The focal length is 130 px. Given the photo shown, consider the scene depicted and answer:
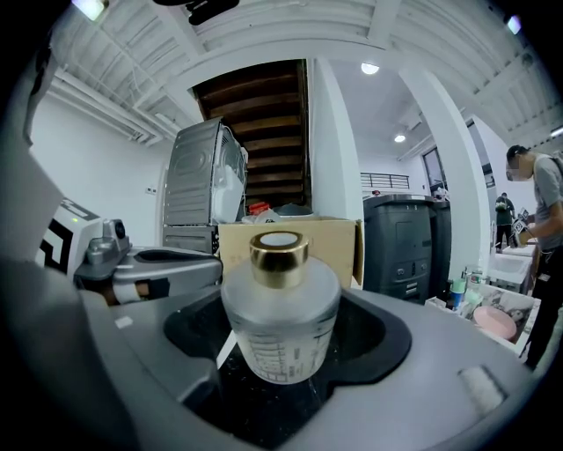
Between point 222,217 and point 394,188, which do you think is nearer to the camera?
point 222,217

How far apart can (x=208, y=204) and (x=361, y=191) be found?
886 mm

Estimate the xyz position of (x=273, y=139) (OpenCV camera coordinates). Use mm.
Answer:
(-155, -1100, 1596)

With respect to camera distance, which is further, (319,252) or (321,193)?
(321,193)

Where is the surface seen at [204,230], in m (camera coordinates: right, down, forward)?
(-0.502, 0.050, 0.756)

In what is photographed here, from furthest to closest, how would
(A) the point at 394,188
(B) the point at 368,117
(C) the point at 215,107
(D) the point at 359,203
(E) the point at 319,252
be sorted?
1. (A) the point at 394,188
2. (B) the point at 368,117
3. (C) the point at 215,107
4. (D) the point at 359,203
5. (E) the point at 319,252

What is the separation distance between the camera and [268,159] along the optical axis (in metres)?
1.828

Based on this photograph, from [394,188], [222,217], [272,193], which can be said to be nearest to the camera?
[222,217]

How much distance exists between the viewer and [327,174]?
1.003 m

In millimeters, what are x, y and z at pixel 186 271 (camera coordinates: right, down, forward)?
(-83, 42, 94)

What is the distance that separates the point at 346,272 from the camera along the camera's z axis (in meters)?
0.435

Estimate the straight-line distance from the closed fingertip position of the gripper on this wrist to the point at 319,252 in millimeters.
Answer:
352

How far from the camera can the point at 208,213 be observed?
762 millimetres

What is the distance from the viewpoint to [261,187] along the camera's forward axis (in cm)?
226.2

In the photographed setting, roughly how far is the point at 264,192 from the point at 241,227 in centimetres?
190.5

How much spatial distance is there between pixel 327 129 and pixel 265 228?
0.905 m

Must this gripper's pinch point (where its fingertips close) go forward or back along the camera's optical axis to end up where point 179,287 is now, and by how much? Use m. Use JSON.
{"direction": "back", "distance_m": 0.022}

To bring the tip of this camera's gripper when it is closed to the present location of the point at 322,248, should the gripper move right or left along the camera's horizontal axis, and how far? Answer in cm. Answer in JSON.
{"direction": "right", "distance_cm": 13.3}

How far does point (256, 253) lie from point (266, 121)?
1.839 meters

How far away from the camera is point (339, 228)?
0.425m

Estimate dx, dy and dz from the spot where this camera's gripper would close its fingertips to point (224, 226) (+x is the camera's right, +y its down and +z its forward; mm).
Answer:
(-213, -37, 354)

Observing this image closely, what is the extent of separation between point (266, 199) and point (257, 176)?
53.8 cm

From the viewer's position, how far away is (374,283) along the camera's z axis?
717mm

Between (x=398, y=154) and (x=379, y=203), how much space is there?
631.8cm

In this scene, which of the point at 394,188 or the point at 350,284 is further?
the point at 394,188

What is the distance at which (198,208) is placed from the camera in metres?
0.767

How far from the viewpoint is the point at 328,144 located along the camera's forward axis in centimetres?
88.5
